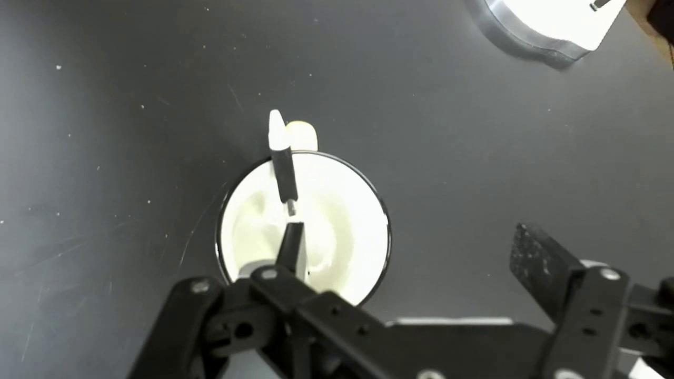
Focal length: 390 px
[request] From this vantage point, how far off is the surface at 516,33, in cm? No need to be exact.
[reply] Approx. 42 centimeters.
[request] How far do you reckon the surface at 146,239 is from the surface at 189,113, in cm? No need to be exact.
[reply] Approx. 10 centimeters.
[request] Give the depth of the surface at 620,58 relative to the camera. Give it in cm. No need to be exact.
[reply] Approx. 48 centimeters.
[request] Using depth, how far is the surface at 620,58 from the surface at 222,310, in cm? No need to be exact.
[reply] Approx. 57 centimeters.
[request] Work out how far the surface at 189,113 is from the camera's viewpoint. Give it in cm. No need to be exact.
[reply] Approx. 29 centimeters.
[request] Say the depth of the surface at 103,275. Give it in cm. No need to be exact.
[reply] Approx. 25 centimeters.
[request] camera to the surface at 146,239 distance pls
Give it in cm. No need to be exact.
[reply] Approx. 26 centimeters.
